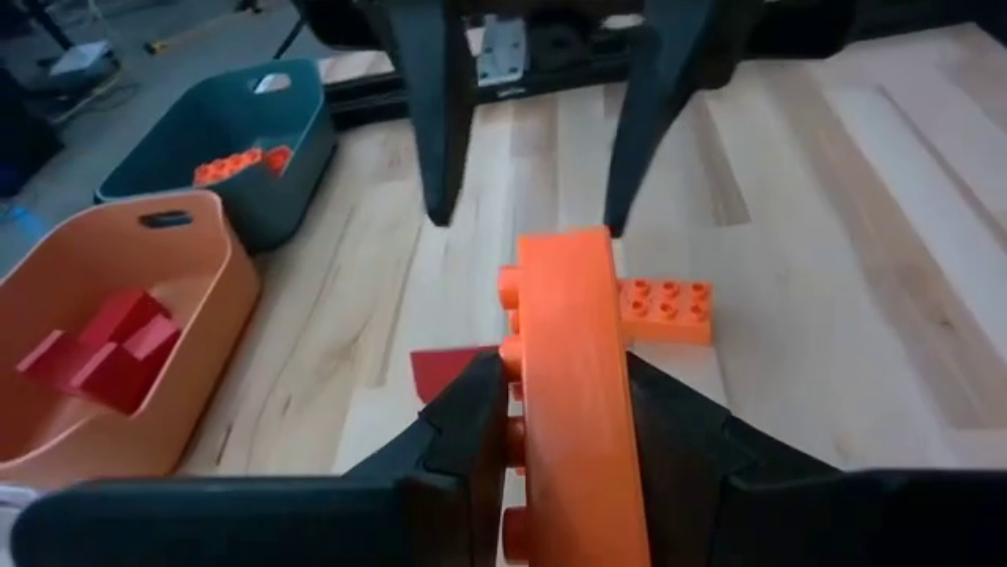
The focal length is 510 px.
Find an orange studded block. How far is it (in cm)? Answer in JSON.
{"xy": [666, 306], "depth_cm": 28.7}
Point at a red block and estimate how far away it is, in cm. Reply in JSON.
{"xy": [438, 364], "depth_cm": 29.6}
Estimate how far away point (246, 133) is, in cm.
56.2
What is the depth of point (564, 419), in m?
0.087
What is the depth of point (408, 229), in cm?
41.4
